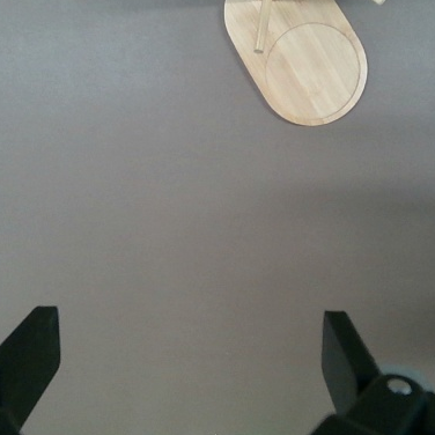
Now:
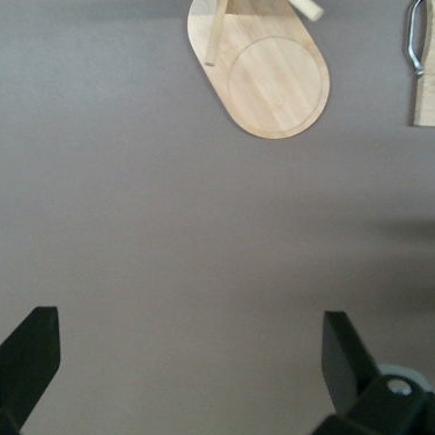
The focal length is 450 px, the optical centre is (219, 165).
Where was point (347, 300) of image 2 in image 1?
[384, 285]
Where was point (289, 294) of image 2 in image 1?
[327, 280]
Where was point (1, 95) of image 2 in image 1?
[37, 87]
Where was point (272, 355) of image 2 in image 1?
[309, 341]
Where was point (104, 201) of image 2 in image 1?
[141, 192]
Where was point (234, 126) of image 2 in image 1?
[271, 114]
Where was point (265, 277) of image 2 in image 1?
[302, 264]
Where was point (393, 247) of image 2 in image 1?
[431, 232]
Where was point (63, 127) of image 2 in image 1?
[99, 118]
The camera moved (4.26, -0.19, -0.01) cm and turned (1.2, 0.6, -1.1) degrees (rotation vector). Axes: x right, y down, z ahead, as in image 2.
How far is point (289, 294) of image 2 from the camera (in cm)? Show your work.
Match in image 1: (327, 280)
Lens distortion: small
Without the rotation = (327, 280) rotated by (-1.2, -0.6, 1.1) degrees = (320, 292)
Disparity in x = 320 − 289 = 31 px
Pixels from centre = 320 − 219 = 101 px
Depth = (focal length × move right − pixels from centre × move ahead) / disparity = (450 × 4.26 − 101 × (-0.01)) / 31 = (1917 − (-1.01)) / 31 = 1918.01 / 31 = 61.9 cm
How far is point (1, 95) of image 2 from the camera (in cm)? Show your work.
Match in image 1: (37, 87)
Lens distortion: small
Without the rotation = (37, 87) rotated by (-1.2, -0.6, 1.1) degrees = (34, 93)
Disparity in x = 34 − 1 = 33 px
Pixels from centre = 34 − 219 = -185 px
Depth = (focal length × move right − pixels from centre × move ahead) / disparity = (450 × 4.26 − (-185) × (-0.01)) / 33 = (1917 − 1.85) / 33 = 1915.15 / 33 = 58.0 cm
